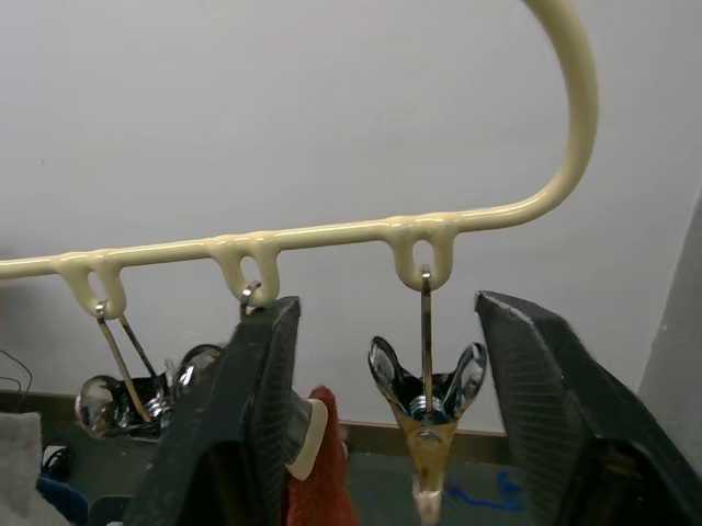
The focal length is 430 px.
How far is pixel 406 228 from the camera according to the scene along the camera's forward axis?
11.9 cm

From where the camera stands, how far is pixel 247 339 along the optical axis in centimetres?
7.7

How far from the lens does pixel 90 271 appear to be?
142mm

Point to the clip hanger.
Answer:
(330, 233)

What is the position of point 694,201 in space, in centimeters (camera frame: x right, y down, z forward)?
(58.4, -9.8, 71.9)

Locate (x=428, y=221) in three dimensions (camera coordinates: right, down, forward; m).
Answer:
(0.022, -0.010, 0.121)

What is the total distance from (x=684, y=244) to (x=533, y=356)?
0.832 metres

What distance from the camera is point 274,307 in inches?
3.70

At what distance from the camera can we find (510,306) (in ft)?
0.302

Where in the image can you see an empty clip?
(425, 393)

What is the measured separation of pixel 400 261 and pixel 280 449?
0.065 meters

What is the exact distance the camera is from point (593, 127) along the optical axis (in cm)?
10.0

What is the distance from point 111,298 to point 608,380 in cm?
14.5

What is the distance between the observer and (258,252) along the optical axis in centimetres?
12.5

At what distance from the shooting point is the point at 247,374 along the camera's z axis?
0.069 m
